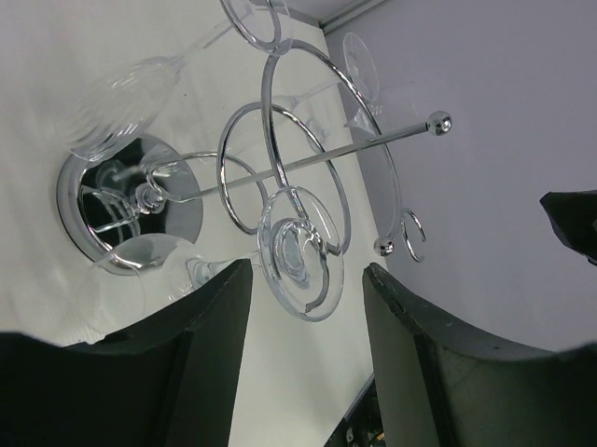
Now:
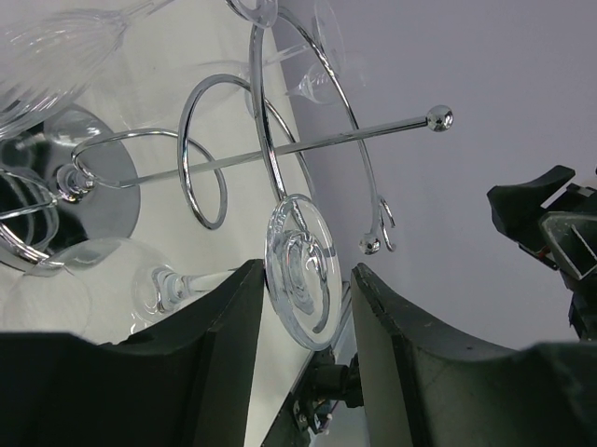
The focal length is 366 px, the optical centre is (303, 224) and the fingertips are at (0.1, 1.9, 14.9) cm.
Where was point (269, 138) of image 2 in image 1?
[274, 143]
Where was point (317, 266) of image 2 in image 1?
[316, 247]
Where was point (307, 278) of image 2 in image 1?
[304, 260]
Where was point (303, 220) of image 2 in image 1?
[304, 209]
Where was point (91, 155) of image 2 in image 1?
[166, 178]
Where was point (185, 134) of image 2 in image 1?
[223, 151]
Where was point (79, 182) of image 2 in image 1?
[152, 197]
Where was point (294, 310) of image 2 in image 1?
[286, 291]
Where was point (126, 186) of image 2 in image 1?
[187, 200]
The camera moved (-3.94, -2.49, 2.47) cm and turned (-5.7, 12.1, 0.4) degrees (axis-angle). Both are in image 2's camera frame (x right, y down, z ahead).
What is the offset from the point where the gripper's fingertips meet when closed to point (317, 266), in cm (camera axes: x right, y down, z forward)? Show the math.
Match in image 1: (316, 247)
Lens distortion: small
With the camera's turn undone = (316, 247) rotated by (5.7, -12.1, -0.4) degrees = (238, 211)
Shift in x = 238 - 317 = -79 px
Pixels from centre = 238 - 303 = -65 px
Depth = (focal length × move right - pixels from centre × move ahead) / shift = (366 × (-3.94) - (-65) × 2.47) / (-79) = (-1442.04 - (-160.55)) / (-79) = -1281.49 / (-79) = 16.2 cm
Right of the camera = (x - centre x) × depth / focal length = (317 - 303) × 16.2 / 366 = 0.6 cm
Down from the camera = (y - centre y) × depth / focal length = (266 - 224) × 16.2 / 366 = 1.9 cm
From the fingertips = (right, down, depth) - fingertips = (0.6, 1.9, 16.2) - (0.1, 1.9, 14.9) = (0.5, 0.0, 1.3) cm
Would closing now pinch that exact spot? maybe
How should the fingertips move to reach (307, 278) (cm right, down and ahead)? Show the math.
Match in image 1: (304, 260)
Lens distortion: small
With the camera's turn undone = (304, 260) rotated by (5.7, -12.1, -0.4) degrees = (226, 224)
Shift in x = 226 - 307 = -81 px
Pixels from centre = 226 - 303 = -77 px
Depth = (focal length × move right - pixels from centre × move ahead) / shift = (366 × (-3.94) - (-77) × 2.47) / (-81) = (-1442.04 - (-190.19)) / (-81) = -1251.85 / (-81) = 15.5 cm
Right of the camera = (x - centre x) × depth / focal length = (307 - 303) × 15.5 / 366 = 0.2 cm
Down from the camera = (y - centre y) × depth / focal length = (278 - 224) × 15.5 / 366 = 2.3 cm
From the fingertips = (right, down, depth) - fingertips = (0.2, 2.3, 15.5) - (0.1, 1.9, 14.9) = (0.1, 0.4, 0.6) cm
Would closing now pinch that exact spot? yes
